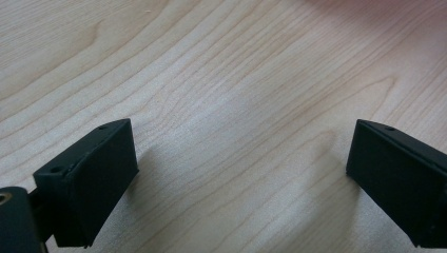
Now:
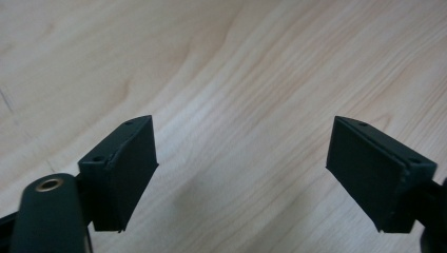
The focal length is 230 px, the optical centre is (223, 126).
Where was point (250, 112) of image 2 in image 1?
[237, 64]
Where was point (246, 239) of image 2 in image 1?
[220, 203]
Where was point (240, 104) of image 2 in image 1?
[226, 56]
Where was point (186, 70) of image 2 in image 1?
[166, 15]
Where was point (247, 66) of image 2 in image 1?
[237, 16]
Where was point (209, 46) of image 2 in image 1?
out of view
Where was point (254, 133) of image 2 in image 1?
[240, 87]
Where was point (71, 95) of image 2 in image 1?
[28, 35]
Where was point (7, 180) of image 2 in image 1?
out of view
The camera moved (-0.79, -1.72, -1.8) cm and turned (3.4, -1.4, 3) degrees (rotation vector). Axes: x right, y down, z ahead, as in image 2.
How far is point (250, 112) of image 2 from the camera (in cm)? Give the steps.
In image 1: (237, 64)
Lens distortion: small
With the camera's turn undone = (237, 64) rotated by (-3.4, 1.4, -3) degrees = (240, 78)
Disparity in y = 78 - 112 = -34 px
Pixels from centre = 78 - 126 = -48 px
Depth = (focal length * move down - pixels from centre * move ahead) / disparity = (230 * (-1.72) - (-48) * (-1.8)) / (-34) = (-395.6 - 86.4) / (-34) = -482 / (-34) = 14.2 cm
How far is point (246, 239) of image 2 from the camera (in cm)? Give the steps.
In image 1: (220, 203)
Lens distortion: small
With the camera's turn undone = (220, 203) rotated by (-3.4, 1.4, -3) degrees = (230, 218)
Disparity in y = 218 - 239 = -21 px
Pixels from centre = 218 - 126 = 92 px
Depth = (focal length * move down - pixels from centre * move ahead) / disparity = (230 * (-1.72) - 92 * (-1.8)) / (-21) = (-395.6 - (-165.6)) / (-21) = -230 / (-21) = 11.0 cm
